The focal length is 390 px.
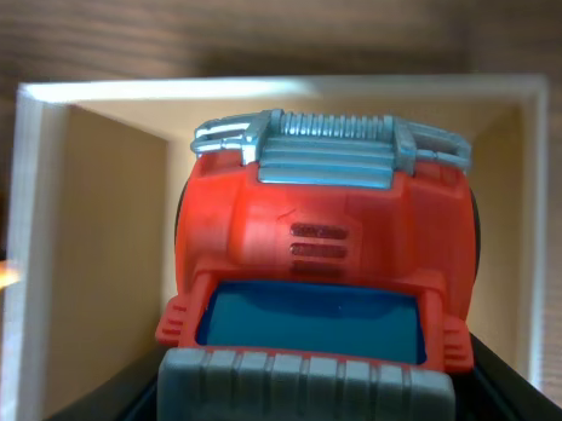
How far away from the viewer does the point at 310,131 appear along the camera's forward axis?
0.078 meters

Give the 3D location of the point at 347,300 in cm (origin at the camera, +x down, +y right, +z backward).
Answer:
(1.6, 1.2, -7.0)

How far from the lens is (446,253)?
2.76 inches

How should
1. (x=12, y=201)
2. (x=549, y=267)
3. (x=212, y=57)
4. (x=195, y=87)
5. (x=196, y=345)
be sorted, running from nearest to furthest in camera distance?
1. (x=196, y=345)
2. (x=195, y=87)
3. (x=549, y=267)
4. (x=212, y=57)
5. (x=12, y=201)

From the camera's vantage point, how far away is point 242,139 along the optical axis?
0.076 meters

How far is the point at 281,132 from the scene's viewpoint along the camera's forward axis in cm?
7.9

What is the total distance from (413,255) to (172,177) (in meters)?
0.200

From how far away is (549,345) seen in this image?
7.85 inches

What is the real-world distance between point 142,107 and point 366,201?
0.411 ft

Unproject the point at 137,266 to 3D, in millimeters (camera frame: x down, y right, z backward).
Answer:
(30, -77, -221)

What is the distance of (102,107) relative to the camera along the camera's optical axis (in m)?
0.167

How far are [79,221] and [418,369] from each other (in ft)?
0.523

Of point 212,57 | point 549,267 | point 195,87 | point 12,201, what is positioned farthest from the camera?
point 12,201

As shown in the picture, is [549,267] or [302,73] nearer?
[549,267]

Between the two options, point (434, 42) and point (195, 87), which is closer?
point (195, 87)

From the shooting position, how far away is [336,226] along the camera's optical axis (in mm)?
70

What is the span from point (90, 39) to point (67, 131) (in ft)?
0.470

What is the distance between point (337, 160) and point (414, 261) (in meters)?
0.024

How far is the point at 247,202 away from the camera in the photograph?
0.073 metres

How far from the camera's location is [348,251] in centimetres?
6.9

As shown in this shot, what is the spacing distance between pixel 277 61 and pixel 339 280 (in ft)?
0.658

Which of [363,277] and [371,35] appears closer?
[363,277]

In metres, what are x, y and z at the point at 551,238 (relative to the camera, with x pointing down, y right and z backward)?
(0.016, 0.148, -0.200)
